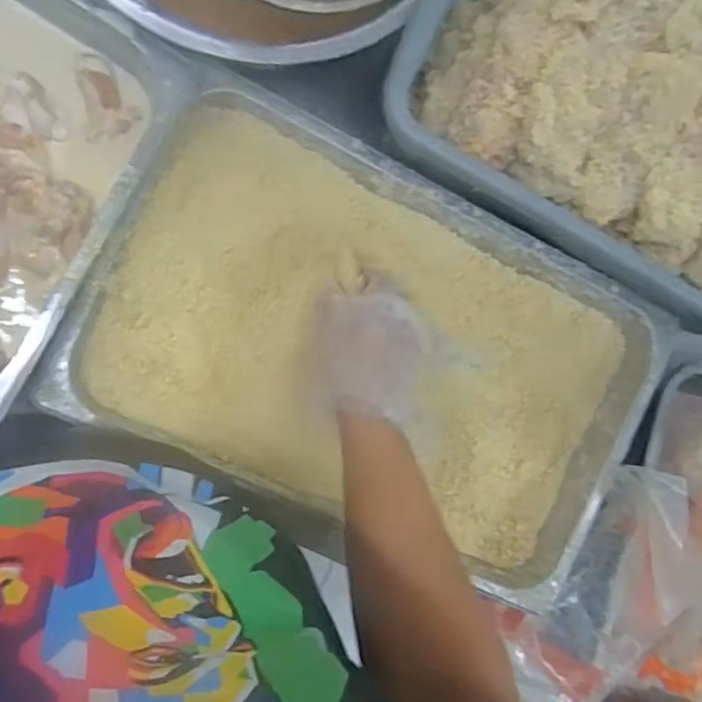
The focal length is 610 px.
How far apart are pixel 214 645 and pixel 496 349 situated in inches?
18.19

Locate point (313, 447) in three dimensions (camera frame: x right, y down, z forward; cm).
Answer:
(-3.8, 9.3, 56.7)

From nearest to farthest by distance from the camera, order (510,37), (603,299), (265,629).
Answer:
1. (265,629)
2. (510,37)
3. (603,299)

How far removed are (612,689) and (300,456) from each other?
0.416m

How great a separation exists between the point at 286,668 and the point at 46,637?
95mm

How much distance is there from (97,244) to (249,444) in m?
0.225

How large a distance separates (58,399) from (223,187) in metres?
0.236

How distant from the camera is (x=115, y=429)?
19.55 inches

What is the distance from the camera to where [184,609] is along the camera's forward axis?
26.8 cm

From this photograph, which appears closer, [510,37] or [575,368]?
[510,37]

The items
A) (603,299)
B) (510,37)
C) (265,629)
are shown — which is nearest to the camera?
(265,629)

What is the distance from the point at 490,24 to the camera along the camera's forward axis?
530 millimetres

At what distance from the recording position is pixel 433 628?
41.4cm

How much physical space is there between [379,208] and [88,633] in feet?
1.510

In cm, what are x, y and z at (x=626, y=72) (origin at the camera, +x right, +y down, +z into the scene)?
(22.2, -22.6, 54.0)

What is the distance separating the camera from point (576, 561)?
0.618 m

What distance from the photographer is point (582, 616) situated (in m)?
0.631

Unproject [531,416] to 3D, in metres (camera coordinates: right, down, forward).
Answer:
(0.185, 0.071, 0.648)

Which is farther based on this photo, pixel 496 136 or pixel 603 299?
pixel 603 299

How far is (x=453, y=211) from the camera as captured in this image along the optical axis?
581 millimetres

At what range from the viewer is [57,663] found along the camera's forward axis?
21.0 cm

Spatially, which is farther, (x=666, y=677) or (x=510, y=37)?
(x=666, y=677)

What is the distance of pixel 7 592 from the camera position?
0.225 m
